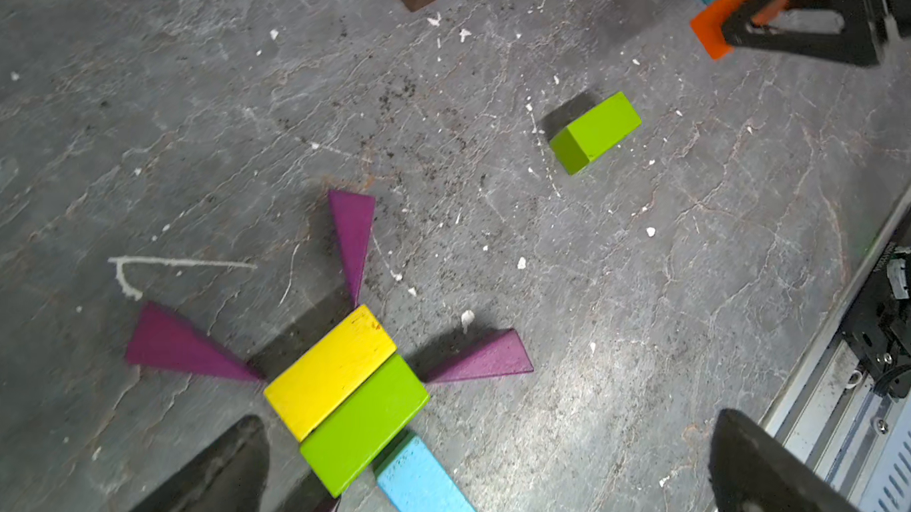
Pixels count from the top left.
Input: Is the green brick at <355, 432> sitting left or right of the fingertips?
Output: left
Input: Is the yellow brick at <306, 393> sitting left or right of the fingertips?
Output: left
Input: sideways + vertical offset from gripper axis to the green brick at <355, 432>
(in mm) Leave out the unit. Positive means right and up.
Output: [-66, -110]
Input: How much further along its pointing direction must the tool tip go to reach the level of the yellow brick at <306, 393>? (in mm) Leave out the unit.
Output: 90
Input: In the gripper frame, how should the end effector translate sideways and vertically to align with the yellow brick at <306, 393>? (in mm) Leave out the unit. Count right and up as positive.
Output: [-90, -93]
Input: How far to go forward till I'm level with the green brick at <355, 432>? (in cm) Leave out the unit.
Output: 8.3
